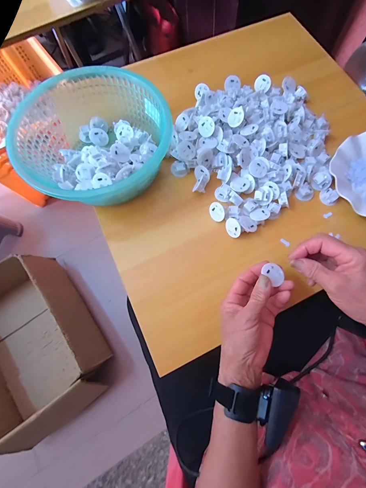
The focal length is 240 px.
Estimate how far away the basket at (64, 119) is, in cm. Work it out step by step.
Opposite edges: (5, 134), (172, 133)
Real span ≈ 28.1 cm
Span in pixels = √((172 − 5)² + (134 − 133)²) = 167 px
Depth = focal length × real span ÷ span in pixels = 240 × 28.1 ÷ 167 = 40.4 cm
